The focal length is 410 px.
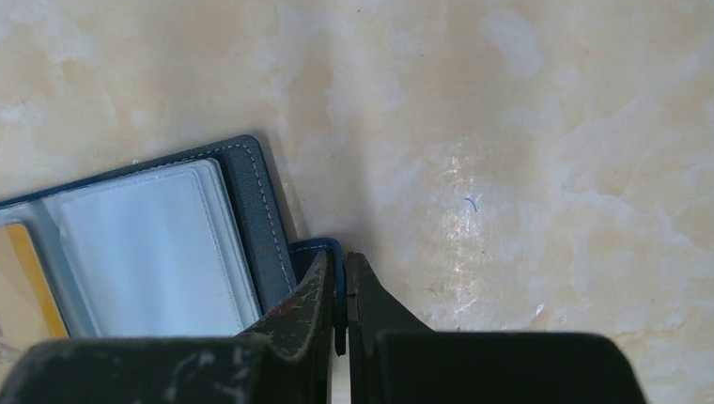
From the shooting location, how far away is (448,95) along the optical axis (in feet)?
0.467

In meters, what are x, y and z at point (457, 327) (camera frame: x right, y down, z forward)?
(0.039, 0.049, 0.158)

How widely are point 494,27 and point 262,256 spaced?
0.113 metres

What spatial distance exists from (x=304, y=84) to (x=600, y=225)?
120 mm

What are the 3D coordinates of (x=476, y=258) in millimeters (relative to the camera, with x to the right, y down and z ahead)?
(45, 21, 153)

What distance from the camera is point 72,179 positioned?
0.148 meters

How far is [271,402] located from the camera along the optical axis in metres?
0.038

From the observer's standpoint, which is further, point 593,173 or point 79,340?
point 593,173

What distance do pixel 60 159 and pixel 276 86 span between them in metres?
0.084

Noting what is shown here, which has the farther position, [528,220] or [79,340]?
[528,220]

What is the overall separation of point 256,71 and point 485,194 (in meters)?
0.092

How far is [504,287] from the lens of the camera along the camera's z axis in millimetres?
155

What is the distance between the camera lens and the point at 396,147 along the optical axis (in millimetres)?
146

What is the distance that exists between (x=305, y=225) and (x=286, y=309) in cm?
6.2

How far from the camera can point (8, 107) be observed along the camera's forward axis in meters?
0.144

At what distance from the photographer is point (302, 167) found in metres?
0.147

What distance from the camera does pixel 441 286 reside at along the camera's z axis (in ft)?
0.509

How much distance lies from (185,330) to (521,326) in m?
0.127

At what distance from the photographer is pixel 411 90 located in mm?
142

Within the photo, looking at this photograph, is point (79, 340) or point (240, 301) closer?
point (79, 340)

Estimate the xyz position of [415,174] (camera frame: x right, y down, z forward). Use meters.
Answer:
(0.021, -0.010, 0.147)
